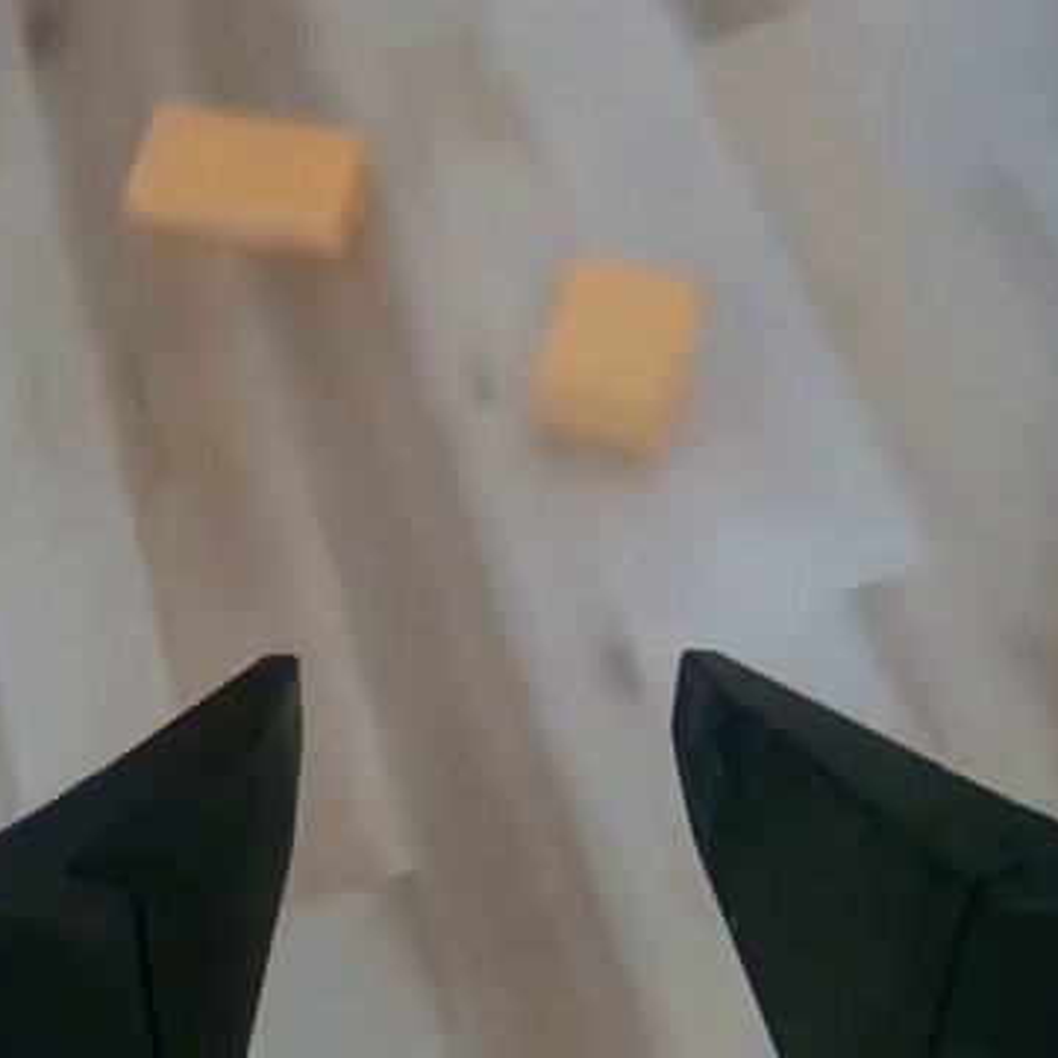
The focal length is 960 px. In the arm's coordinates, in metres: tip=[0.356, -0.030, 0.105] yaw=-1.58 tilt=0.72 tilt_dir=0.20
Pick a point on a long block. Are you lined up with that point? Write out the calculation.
Long block: pixel (242, 174)
Where the gripper would land, going straight down: (531, 780)
Error right in the picture ≈ -0.066 m
Error up in the picture ≈ 0.150 m
Picture right, in the arm's axes = (cos(yaw), sin(yaw)) = (cos(-1.58), sin(-1.58)) = (-0.009, -1.000)
Picture up, in the arm's axes = (-sin(yaw), cos(yaw)) = (1.000, -0.009)
Move = error right × picture right + error up × picture up = -0.066 × (-0.009, -1.000) + 0.150 × (1.000, -0.009) = (0.151, 0.065) m
New position = tip + move = (0.356, -0.030) + (0.151, 0.065) = (0.507, 0.035) m
Length of the move = √(0.151² + 0.065²) = 0.164 m
Lined up (within 0.02 m)? 0.164 ≥ 0.02, so no
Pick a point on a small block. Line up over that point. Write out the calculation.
Small block: pixel (618, 354)
Where the gripper would land, going straight down: (531, 780)
Error right in the picture ≈ 0.023 m
Error up in the picture ≈ 0.083 m
Picture right, in the arm's axes = (cos(yaw), sin(yaw)) = (cos(-1.58), sin(-1.58)) = (-0.009, -1.000)
Picture up, in the arm's axes = (-sin(yaw), cos(yaw)) = (1.000, -0.009)
Move = error right × picture right + error up × picture up = 0.023 × (-0.009, -1.000) + 0.083 × (1.000, -0.009) = (0.083, -0.024) m
New position = tip + move = (0.356, -0.030) + (0.083, -0.024) = (0.439, -0.054) m
Length of the move = √(0.083² + (-0.024)²) = 0.086 m
Lined up already (within 0.02 m)? 0.086 ≥ 0.02, so no
